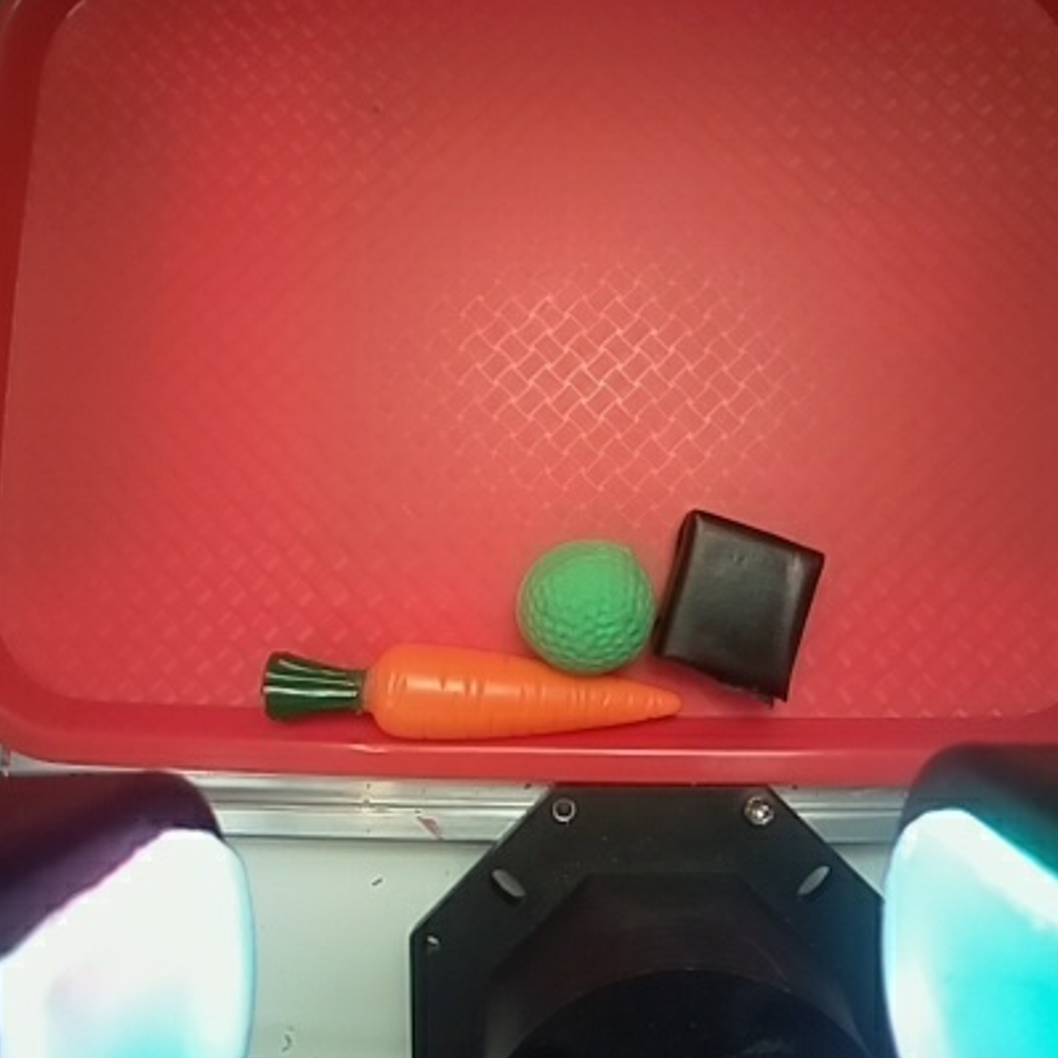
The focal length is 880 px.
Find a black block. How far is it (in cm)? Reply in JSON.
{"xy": [737, 602], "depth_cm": 27.1}
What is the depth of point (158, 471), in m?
0.302
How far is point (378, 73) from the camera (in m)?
0.314
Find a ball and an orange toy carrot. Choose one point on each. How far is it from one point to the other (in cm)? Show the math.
Ball: pixel (591, 607), depth: about 26.5 cm
Orange toy carrot: pixel (501, 692), depth: about 26.7 cm
Gap in the image plane: about 3.8 cm
Depth gap = 26.7 - 26.5 = 0.2 cm
Total distance = sqrt(gap in the image plane^2 + depth gap^2) = sqrt(3.8^2 + 0.2^2) = 3.8 cm
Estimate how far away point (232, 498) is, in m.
0.300
